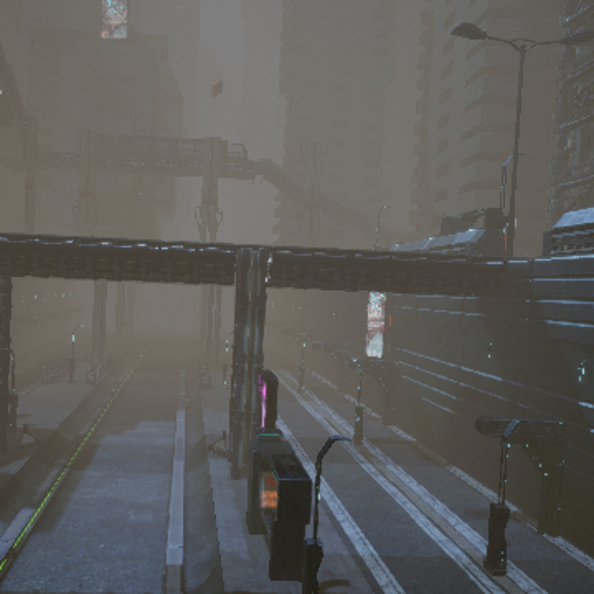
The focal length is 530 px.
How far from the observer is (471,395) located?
3190cm

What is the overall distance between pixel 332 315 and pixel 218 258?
3581 cm

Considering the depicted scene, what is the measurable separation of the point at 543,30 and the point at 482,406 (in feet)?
160

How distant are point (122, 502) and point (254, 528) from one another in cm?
810

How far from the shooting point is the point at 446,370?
114ft

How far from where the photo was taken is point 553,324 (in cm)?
2574

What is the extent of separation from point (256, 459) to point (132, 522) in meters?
7.34

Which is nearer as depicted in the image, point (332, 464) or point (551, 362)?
point (551, 362)

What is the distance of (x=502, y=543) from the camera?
20432 mm

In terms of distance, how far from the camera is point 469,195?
62.3 meters

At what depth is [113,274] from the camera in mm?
25472

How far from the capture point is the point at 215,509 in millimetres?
23293

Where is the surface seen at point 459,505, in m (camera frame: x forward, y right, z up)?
(26.99, 7.50, -10.09)

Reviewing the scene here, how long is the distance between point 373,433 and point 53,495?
74.7ft

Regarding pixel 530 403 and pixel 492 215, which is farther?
pixel 492 215

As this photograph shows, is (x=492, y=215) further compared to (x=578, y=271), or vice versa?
(x=492, y=215)

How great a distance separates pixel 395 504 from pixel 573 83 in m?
35.5

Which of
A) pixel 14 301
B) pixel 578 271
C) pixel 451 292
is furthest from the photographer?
pixel 14 301

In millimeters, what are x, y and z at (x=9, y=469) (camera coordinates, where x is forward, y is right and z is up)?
(25110, -15004, -9016)

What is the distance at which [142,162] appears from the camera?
7107 centimetres

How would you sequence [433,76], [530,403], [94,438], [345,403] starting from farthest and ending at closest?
[433,76] > [345,403] > [94,438] > [530,403]

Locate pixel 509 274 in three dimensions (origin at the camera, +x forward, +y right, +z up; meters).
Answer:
(29.12, 10.34, 1.07)

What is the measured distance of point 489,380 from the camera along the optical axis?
99.3 ft
